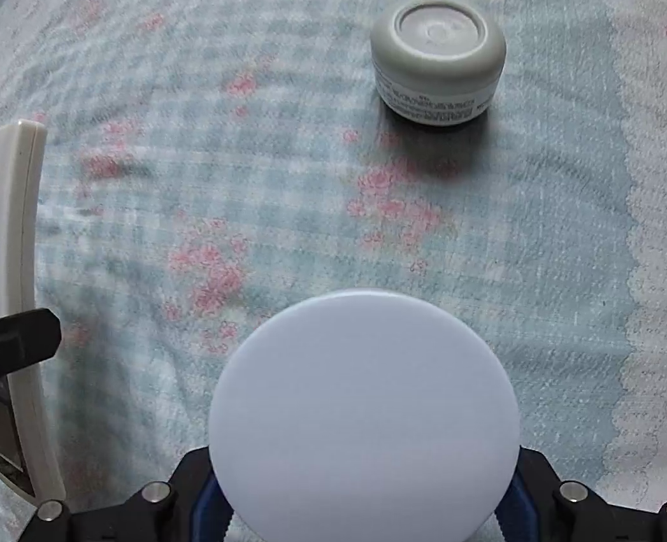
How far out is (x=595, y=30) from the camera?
0.522 ft

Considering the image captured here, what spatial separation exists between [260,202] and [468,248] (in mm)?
93

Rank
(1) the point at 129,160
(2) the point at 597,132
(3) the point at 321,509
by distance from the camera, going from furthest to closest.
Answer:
(1) the point at 129,160 > (2) the point at 597,132 > (3) the point at 321,509

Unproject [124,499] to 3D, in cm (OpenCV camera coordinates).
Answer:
(-11.8, 11.9, 16.5)

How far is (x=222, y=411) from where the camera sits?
7.3 cm

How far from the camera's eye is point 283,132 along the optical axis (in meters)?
0.177

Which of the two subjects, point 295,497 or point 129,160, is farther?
point 129,160

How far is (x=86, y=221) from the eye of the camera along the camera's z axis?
0.189 metres

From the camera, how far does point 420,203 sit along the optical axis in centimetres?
16.4

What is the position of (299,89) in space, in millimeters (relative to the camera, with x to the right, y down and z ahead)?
(-18, -90, 178)

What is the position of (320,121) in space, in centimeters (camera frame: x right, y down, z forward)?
(-0.7, -7.0, 17.5)

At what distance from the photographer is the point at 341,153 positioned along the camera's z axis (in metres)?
0.172

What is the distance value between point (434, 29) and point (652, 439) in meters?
0.214

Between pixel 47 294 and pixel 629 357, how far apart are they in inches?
12.36

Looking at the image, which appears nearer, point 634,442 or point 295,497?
point 295,497

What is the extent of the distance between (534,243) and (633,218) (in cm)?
6.0

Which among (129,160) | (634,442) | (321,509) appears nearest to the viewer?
(321,509)

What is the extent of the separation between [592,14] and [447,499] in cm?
26.1

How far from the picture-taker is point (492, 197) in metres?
0.160

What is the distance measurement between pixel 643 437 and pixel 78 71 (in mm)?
405

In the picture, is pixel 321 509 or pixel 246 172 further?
pixel 246 172

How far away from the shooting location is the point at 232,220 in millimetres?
175

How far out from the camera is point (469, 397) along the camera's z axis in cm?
6.9
